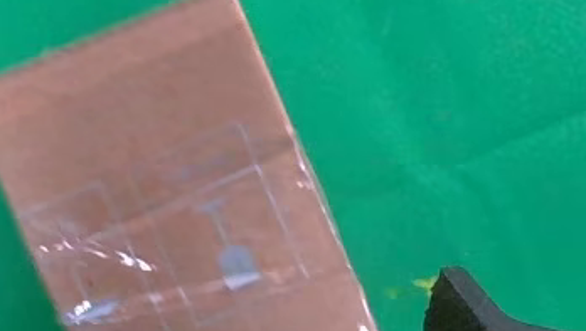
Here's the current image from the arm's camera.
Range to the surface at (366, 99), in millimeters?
321
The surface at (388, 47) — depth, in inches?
12.8
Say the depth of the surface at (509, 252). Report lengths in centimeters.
33.9
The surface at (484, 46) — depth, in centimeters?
33.5
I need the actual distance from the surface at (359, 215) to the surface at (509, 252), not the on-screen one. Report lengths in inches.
2.7
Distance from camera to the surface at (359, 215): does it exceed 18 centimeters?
yes
